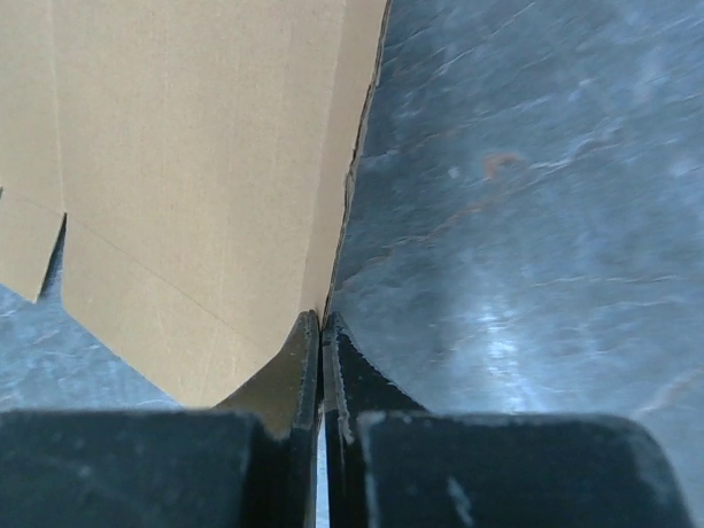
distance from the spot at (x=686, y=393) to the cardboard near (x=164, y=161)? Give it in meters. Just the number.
0.267
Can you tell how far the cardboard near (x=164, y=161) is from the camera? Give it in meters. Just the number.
0.236
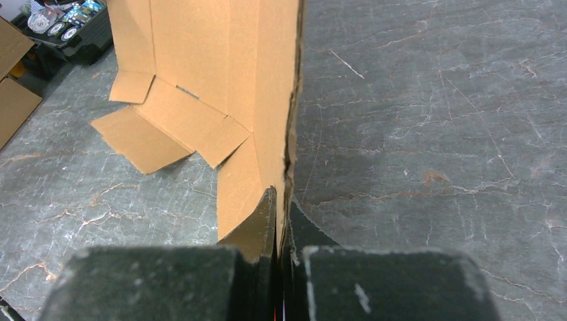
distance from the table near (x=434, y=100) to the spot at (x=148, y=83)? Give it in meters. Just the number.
0.368
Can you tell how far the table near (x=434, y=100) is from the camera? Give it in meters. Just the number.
0.277
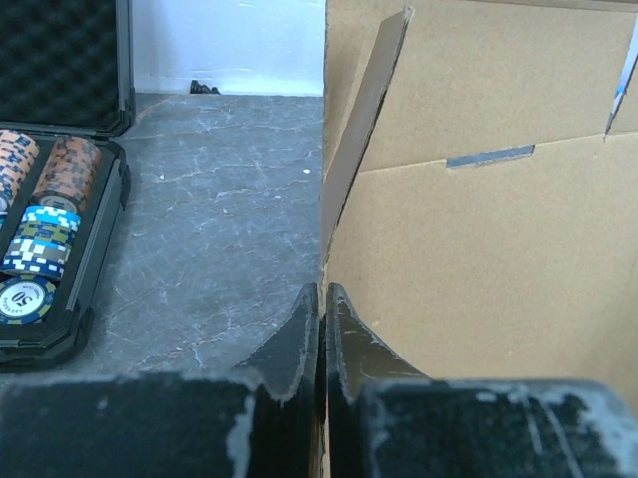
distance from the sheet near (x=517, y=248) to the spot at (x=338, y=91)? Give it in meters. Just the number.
0.122
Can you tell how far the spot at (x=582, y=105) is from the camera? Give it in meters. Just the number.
0.184
